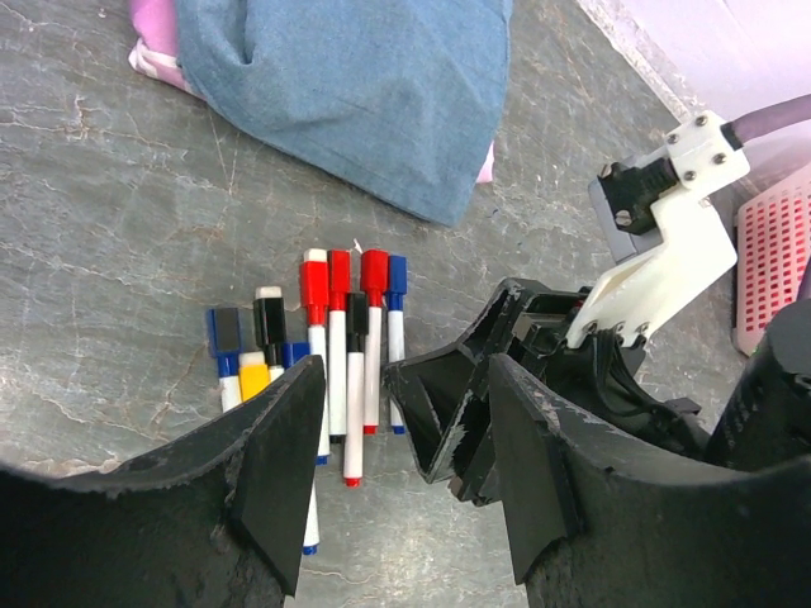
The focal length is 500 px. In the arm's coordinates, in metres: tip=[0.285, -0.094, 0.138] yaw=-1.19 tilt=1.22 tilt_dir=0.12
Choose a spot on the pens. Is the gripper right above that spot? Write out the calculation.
Pens: at (336, 355)
Where the gripper would land: (264, 395)
Gap right in the picture ≈ 0.035 m
Gap up in the picture ≈ 0.023 m
Picture right, in the arm's axes = (cos(yaw), sin(yaw)) = (cos(-1.19), sin(-1.19)) = (0.372, -0.928)
Picture up, in the arm's axes = (-sin(yaw), cos(yaw)) = (0.928, 0.372)
Move = gap right · picture right + gap up · picture up = 0.035 · (0.372, -0.928) + 0.023 · (0.928, 0.372) = (0.034, -0.024) m
Target = tip + move = (0.285, -0.094) + (0.034, -0.024) = (0.319, -0.118) m
Length of the move = √(0.034² + (-0.024)²) = 0.042 m
Lined up (within 0.02 m)? 0.042 ≥ 0.02, so no
